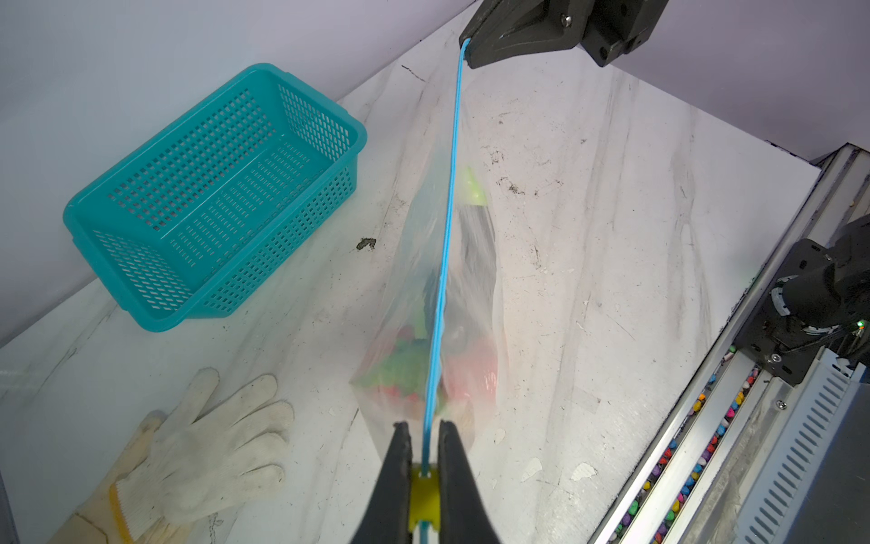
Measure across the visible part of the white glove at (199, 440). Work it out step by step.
Physical size ≈ 13.7 cm
Edge pixels: (183, 398), (224, 507)
Apparent size = √((224 - 183)² + (507 - 398)²) = 116 px
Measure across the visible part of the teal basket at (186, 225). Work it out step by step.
Physical size ≈ 25.2 cm
Edge pixels: (172, 123), (278, 265)
Apparent size = √((278 - 172)² + (265 - 123)²) = 177 px
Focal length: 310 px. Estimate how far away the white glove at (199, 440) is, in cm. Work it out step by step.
Distance = focal length · physical size / apparent size = 310 · 13.7 / 116 = 36.6 cm
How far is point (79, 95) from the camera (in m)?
0.38
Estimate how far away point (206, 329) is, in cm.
44.0
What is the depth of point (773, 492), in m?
0.33
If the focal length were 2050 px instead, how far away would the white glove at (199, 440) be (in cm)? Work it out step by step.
Distance = focal length · physical size / apparent size = 2050 · 13.7 / 116 = 242.1 cm
